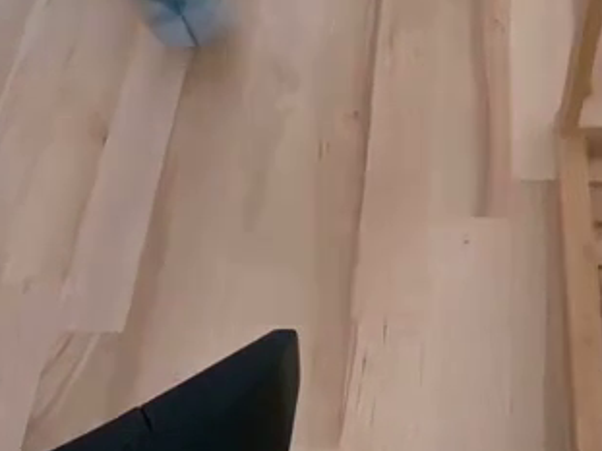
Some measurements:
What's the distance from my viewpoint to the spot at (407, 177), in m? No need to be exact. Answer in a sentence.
Looking through the camera, the spot at (407, 177) is about 0.40 m away.

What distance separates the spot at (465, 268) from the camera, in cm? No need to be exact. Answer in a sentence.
The spot at (465, 268) sits 36 cm from the camera.

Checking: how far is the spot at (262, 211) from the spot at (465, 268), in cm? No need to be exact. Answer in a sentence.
Taking depth into account, the spot at (262, 211) and the spot at (465, 268) are 13 cm apart.

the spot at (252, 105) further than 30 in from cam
No.

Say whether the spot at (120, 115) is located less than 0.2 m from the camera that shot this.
No.

